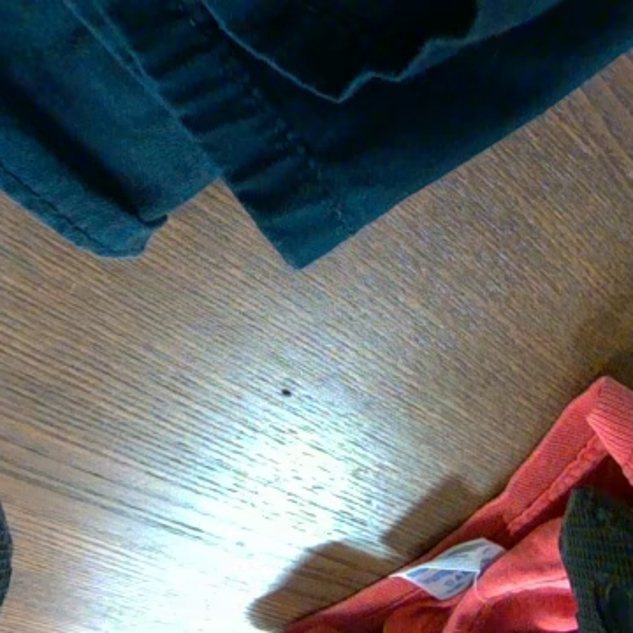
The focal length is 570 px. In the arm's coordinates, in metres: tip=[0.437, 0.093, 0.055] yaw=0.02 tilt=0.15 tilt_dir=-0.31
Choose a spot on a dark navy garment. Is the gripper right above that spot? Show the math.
Dark navy garment: at (109, 102)
Where the gripper would land: (251, 329)
Offset right in the image ~ -0.024 m
Offset up in the image ~ 0.061 m
Image right, in the arm's axes = (cos(yaw), sin(yaw)) = (cos(0.02), sin(0.02)) = (1.000, 0.020)
Image up, in the arm's axes = (-sin(yaw), cos(yaw)) = (-0.020, 1.000)
Move = offset right * image right + offset up * image up = -0.024 * (1.000, 0.020) + 0.061 * (-0.020, 1.000) = (-0.025, 0.061) m
Target = tip + move = (0.437, 0.093) + (-0.025, 0.061) = (0.412, 0.154) m
Distance to move = sqrt((-0.025)**2 + 0.061**2) = 0.066 m
Lined up (within 0.02 m)? 0.066 >= 0.02, so no
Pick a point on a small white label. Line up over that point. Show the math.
Small white label: at (447, 574)
Where the gripper would land: (251, 329)
Offset right in the image ~ 0.067 m
Offset up in the image ~ -0.102 m
Image right, in the arm's axes = (cos(yaw), sin(yaw)) = (cos(0.02), sin(0.02)) = (1.000, 0.020)
Image up, in the arm's axes = (-sin(yaw), cos(yaw)) = (-0.020, 1.000)
Move = offset right * image right + offset up * image up = 0.067 * (1.000, 0.020) + (-0.102) * (-0.020, 1.000) = (0.069, -0.101) m
Target = tip + move = (0.437, 0.093) + (0.069, -0.101) = (0.506, -0.008) m
Distance to move = sqrt(0.069**2 + (-0.101)**2) = 0.122 m
Lined up before moving (within 0.02 m)? 0.122 >= 0.02, so no
